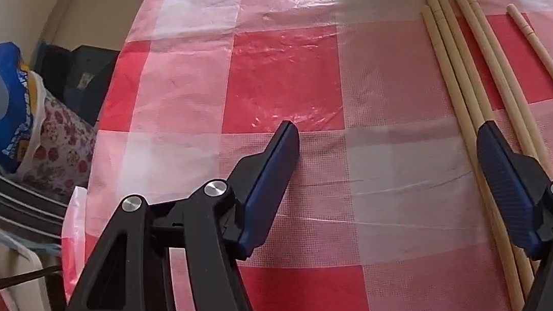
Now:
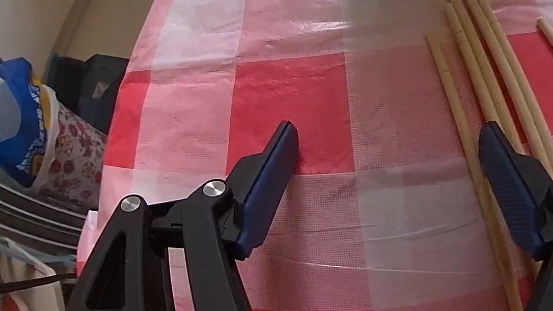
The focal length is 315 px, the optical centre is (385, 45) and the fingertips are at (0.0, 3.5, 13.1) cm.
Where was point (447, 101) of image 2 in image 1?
[432, 69]
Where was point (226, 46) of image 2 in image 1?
[225, 18]
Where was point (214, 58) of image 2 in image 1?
[213, 29]
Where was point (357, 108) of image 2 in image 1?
[347, 72]
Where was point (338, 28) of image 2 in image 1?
[330, 4]
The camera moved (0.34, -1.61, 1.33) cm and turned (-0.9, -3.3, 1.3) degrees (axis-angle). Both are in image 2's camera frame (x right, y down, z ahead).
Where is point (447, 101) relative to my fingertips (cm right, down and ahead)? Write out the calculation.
Same point in image 1: (432, 69)
Lens distortion: small
Without the rotation = (432, 69) rotated by (0.9, 3.3, -1.3) degrees = (451, 63)
Shift in y = 63 − 101 = -38 px
Pixels from centre = 63 − 45 = 18 px
Depth = (focal length × move down − pixels from centre × move ahead) / shift = (315 × (-1.61) − 18 × 1.33) / (-38) = (-507.15 − 23.94) / (-38) = -531.09 / (-38) = 14.0 cm
Right of the camera = (x − centre x) × depth / focal length = (447 − 385) × 14.0 / 315 = 2.8 cm
Down from the camera = (y − centre y) × depth / focal length = (101 − 45) × 14.0 / 315 = 2.5 cm
Offset = (right, down, depth) − fingertips = (2.8, 2.5, 14.0) − (0.0, 3.5, 13.1) = (2.8, -1.0, 0.9) cm
If I closed now, would that point be between the fingertips? maybe
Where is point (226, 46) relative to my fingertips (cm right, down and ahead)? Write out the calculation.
Same point in image 1: (225, 18)
Lens distortion: too large to triangulate
Depth ≈ 15.0 cm
Right of the camera ≈ -8.3 cm
Down from the camera ≈ 0.1 cm
Offset = (right, down, depth) − fingertips = (-8.3, 0.1, 15.0) − (0.0, 3.5, 13.1) = (-8.3, -3.4, 1.9) cm
If I closed now, would that point be between the fingertips? no
